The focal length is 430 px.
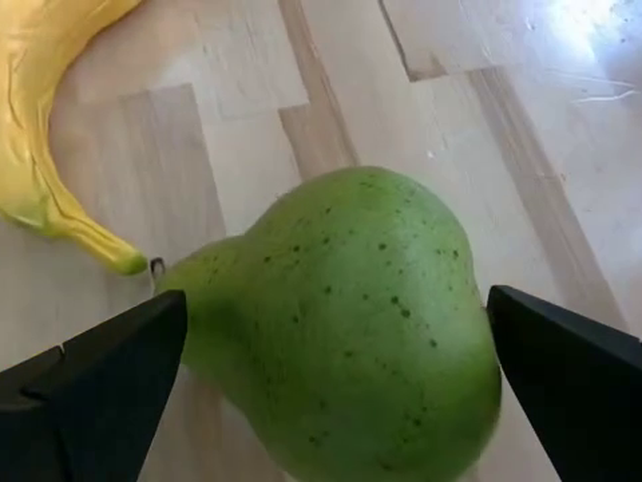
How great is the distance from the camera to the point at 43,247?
149mm

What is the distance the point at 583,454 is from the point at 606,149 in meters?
0.148

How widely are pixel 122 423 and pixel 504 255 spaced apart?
14.0 cm

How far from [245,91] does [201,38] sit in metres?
0.032

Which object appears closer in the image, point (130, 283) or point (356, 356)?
point (356, 356)

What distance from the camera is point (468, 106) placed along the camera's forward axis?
0.599ft

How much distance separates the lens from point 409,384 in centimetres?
8.3

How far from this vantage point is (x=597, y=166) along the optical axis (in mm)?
181

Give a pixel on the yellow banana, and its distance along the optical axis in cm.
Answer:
(22,127), 13.3 cm

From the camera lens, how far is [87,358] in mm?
68

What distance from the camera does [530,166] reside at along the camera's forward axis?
0.177 meters

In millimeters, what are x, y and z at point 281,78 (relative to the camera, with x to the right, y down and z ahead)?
(-16, -66, 177)

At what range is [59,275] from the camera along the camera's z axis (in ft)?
0.481

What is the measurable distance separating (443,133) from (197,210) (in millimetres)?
102

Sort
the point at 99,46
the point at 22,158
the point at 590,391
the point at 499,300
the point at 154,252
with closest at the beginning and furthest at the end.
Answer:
the point at 590,391 → the point at 499,300 → the point at 22,158 → the point at 154,252 → the point at 99,46

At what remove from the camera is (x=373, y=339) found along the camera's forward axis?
8.4 centimetres

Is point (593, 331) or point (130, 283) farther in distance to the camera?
point (130, 283)

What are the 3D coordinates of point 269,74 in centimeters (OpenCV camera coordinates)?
(-2.1, -6.8, 17.7)
